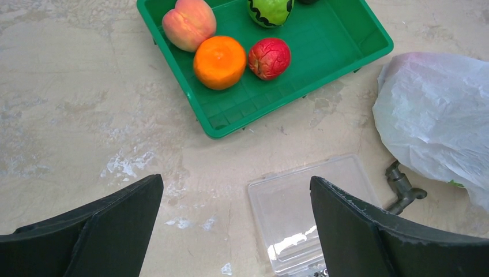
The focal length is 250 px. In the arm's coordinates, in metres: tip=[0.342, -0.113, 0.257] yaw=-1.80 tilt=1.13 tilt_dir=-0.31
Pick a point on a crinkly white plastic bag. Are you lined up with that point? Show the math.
Crinkly white plastic bag: at (430, 109)
Going straight down, the gripper lands at: (214, 200)
Offset right in the image ≈ 0.306 m
Offset up in the image ≈ 0.129 m
Image right, in the arm's axes = (cos(yaw), sin(yaw)) = (cos(-1.80), sin(-1.80)) = (-0.227, -0.974)
Image up, in the arm's axes = (-sin(yaw), cos(yaw)) = (0.974, -0.227)
Move = offset right × image right + offset up × image up = 0.306 × (-0.227, -0.974) + 0.129 × (0.974, -0.227) = (0.056, -0.327) m
New position = tip + move = (0.342, -0.113) + (0.056, -0.327) = (0.398, -0.440) m
Distance to move = √(0.056² + (-0.327)²) = 0.332 m
Lined up (within 0.02 m)? 0.332 ≥ 0.02, so no
